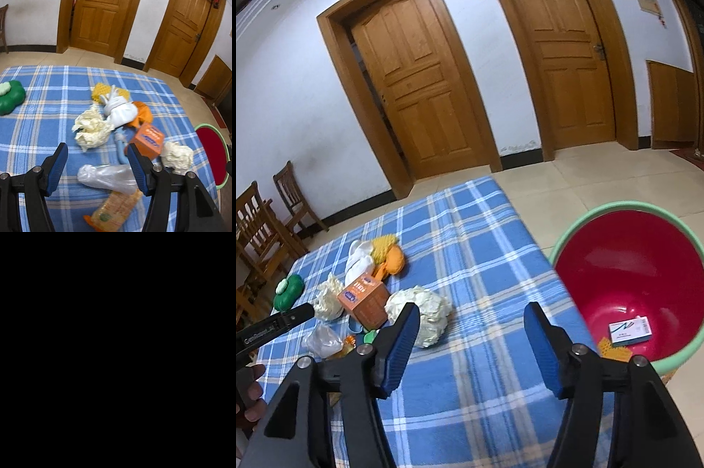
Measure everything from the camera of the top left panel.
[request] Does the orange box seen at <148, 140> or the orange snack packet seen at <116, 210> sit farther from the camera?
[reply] the orange box
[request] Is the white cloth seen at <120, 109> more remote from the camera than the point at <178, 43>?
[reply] no
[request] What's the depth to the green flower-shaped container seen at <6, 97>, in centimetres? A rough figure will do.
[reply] roughly 16 centimetres
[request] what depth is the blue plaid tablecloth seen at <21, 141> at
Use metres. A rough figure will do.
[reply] roughly 0.15 metres
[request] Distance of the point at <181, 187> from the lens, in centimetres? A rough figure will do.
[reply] roughly 6 centimetres
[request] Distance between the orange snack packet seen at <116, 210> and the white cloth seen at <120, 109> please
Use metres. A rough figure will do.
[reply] roughly 0.16 metres
